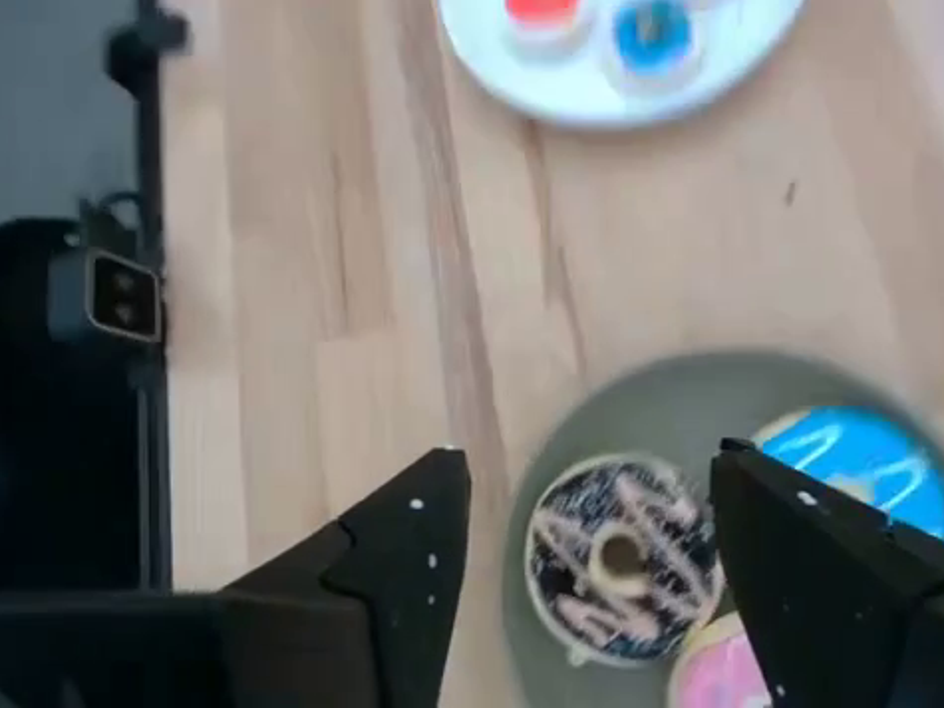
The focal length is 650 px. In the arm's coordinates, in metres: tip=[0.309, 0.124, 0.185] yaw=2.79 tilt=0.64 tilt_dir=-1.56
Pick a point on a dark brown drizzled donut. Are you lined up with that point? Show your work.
Dark brown drizzled donut: at (623, 555)
Where the gripper would land if lowered vertically: (655, 487)
Error right in the image ≈ -0.013 m
Error up in the image ≈ -0.026 m
Image right, in the arm's axes = (cos(yaw), sin(yaw)) = (cos(2.79), sin(2.79)) = (-0.939, 0.344)
Image up, in the arm's axes = (-sin(yaw), cos(yaw)) = (-0.344, -0.939)
Move = error right × image right + error up × image up = -0.013 × (-0.939, 0.344) + (-0.026) × (-0.344, -0.939) = (0.021, 0.020) m
Target = tip + move = (0.309, 0.124) + (0.021, 0.020) = (0.330, 0.144) m
Length of the move = √(0.021² + 0.020²) = 0.029 m
Lined up (within 0.02 m)? 0.029 ≥ 0.02, so no
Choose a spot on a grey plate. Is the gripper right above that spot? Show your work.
Grey plate: at (684, 398)
Where the gripper would land if lowered vertically: (655, 487)
Error right in the image ≈ 0.013 m
Error up in the image ≈ 0.040 m
Image right, in the arm's axes = (cos(yaw), sin(yaw)) = (cos(2.79), sin(2.79)) = (-0.939, 0.344)
Image up, in the arm's axes = (-sin(yaw), cos(yaw)) = (-0.344, -0.939)
Move = error right × image right + error up × image up = 0.013 × (-0.939, 0.344) + 0.040 × (-0.344, -0.939) = (-0.026, -0.033) m
Target = tip + move = (0.309, 0.124) + (-0.026, -0.033) = (0.283, 0.091) m
Length of the move = √((-0.026)² + (-0.033)²) = 0.042 m
Lined up (within 0.02 m)? 0.042 ≥ 0.02, so no
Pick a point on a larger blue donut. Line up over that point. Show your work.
Larger blue donut: at (857, 466)
Where the gripper would land if lowered vertically: (655, 487)
Error right in the image ≈ 0.077 m
Error up in the image ≈ 0.008 m
Image right, in the arm's axes = (cos(yaw), sin(yaw)) = (cos(2.79), sin(2.79)) = (-0.939, 0.344)
Image up, in the arm's axes = (-sin(yaw), cos(yaw)) = (-0.344, -0.939)
Move = error right × image right + error up × image up = 0.077 × (-0.939, 0.344) + 0.008 × (-0.344, -0.939) = (-0.075, 0.019) m
Target = tip + move = (0.309, 0.124) + (-0.075, 0.019) = (0.234, 0.143) m
Length of the move = √((-0.075)² + 0.019²) = 0.077 m
Already lined up (within 0.02 m)? 0.077 ≥ 0.02, so no
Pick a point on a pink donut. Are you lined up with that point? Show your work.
Pink donut: at (734, 675)
Where the gripper would land if lowered vertically: (655, 487)
Error right in the image ≈ 0.027 m
Error up in the image ≈ -0.067 m
Image right, in the arm's axes = (cos(yaw), sin(yaw)) = (cos(2.79), sin(2.79)) = (-0.939, 0.344)
Image up, in the arm's axes = (-sin(yaw), cos(yaw)) = (-0.344, -0.939)
Move = error right × image right + error up × image up = 0.027 × (-0.939, 0.344) + (-0.067) × (-0.344, -0.939) = (-0.002, 0.072) m
Target = tip + move = (0.309, 0.124) + (-0.002, 0.072) = (0.307, 0.196) m
Length of the move = √((-0.002)² + 0.072²) = 0.072 m
Lined up (within 0.02 m)? 0.072 ≥ 0.02, so no
